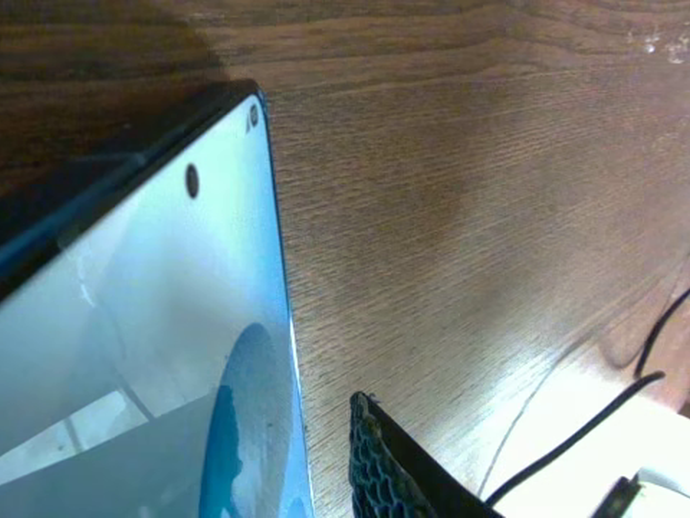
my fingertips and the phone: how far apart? Approximately 2 inches
